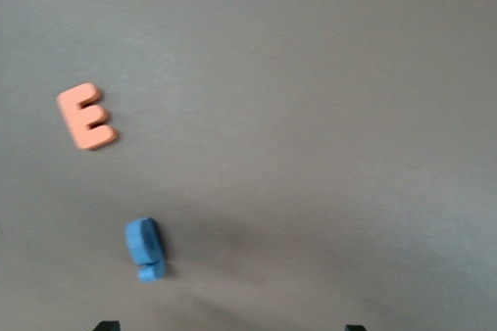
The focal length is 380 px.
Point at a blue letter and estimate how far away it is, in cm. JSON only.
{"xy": [145, 249], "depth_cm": 20.0}
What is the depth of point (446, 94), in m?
0.208
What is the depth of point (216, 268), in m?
0.218
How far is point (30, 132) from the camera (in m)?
0.208
